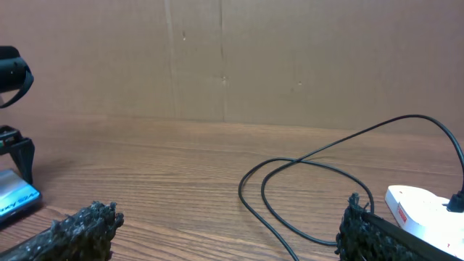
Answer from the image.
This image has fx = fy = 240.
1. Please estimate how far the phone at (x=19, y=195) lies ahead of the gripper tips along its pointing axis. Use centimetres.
20.4 centimetres
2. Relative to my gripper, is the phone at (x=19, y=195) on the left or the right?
left
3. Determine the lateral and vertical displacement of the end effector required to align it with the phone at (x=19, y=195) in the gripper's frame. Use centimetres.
left 31.8 centimetres, down 16.5 centimetres
